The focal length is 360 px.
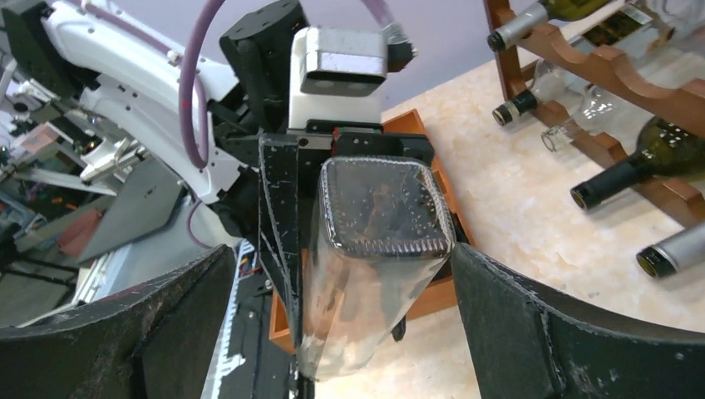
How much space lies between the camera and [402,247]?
0.439ft

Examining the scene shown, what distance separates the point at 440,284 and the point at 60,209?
338.9 centimetres

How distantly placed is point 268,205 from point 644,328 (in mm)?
175

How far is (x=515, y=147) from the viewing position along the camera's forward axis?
20.40 inches

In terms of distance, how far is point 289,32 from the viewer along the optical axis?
24.0 cm

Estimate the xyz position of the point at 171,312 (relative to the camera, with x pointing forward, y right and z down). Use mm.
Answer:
(94, -48, 29)

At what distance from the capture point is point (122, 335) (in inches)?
2.92

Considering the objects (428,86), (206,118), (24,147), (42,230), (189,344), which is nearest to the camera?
(189,344)

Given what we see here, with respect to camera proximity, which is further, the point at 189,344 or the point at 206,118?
the point at 206,118

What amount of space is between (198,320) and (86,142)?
1498 millimetres

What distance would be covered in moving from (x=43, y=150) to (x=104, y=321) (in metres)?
3.189

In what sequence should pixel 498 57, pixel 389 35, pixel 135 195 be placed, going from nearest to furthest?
pixel 389 35
pixel 498 57
pixel 135 195

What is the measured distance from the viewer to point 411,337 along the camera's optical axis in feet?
1.312

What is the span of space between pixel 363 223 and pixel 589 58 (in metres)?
0.353

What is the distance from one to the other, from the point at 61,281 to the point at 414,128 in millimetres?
2924

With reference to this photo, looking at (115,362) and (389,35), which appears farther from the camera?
(389,35)

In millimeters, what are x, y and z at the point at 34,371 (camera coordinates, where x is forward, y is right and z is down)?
(54, -48, 26)

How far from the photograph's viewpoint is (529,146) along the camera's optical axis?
1.666 ft

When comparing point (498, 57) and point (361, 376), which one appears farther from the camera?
point (498, 57)

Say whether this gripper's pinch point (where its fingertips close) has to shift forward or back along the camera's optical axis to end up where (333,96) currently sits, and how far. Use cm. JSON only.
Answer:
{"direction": "forward", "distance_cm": 6.2}

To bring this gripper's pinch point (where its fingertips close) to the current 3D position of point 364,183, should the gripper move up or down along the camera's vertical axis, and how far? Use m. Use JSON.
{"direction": "up", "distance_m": 0.028}

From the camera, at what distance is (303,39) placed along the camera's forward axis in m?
0.180

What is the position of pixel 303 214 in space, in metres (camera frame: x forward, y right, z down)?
(0.241, -0.033, 0.008)

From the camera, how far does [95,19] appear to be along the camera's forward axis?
1.102 feet

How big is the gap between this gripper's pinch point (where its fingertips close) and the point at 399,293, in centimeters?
3.0

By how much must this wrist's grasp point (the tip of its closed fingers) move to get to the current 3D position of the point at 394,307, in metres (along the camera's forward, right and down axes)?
(0.014, 0.023, 0.028)

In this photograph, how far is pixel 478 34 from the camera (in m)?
0.704
